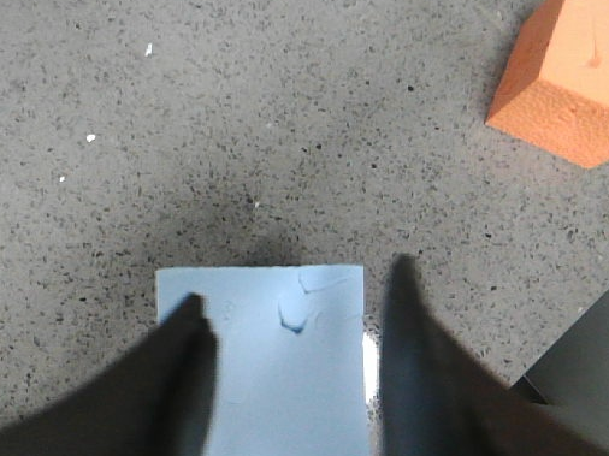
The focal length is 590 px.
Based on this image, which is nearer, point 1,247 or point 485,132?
point 1,247

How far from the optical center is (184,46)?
30.2cm

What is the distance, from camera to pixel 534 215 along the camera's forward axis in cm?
30.0

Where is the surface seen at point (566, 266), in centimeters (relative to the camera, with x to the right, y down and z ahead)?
(13.1, 1.9, 29.7)

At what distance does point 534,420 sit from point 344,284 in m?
0.088

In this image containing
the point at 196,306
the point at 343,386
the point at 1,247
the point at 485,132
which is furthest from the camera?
the point at 485,132

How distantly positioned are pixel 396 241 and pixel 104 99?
6.36 inches

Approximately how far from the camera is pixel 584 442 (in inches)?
3.11

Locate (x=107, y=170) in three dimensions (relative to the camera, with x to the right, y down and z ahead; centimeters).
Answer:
(-9.5, -2.8, 28.7)

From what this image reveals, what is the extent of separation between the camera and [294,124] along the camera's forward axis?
29.9 centimetres

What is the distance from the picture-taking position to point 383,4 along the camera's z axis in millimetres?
315

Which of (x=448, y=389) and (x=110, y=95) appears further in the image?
(x=110, y=95)

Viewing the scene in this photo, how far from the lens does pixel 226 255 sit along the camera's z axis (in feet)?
0.933

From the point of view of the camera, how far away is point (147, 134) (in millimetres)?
292

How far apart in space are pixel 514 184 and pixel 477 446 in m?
0.244

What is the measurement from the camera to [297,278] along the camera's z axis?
16.8 centimetres

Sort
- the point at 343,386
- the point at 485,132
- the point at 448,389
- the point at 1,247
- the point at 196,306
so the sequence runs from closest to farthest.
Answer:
the point at 448,389 < the point at 196,306 < the point at 343,386 < the point at 1,247 < the point at 485,132

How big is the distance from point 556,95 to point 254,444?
0.192m

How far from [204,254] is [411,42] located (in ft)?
0.511

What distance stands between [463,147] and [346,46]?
81 millimetres

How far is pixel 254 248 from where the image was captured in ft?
0.938

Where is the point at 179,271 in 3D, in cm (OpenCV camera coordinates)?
(-3.5, 1.2, 16.5)

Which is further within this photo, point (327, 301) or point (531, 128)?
point (531, 128)
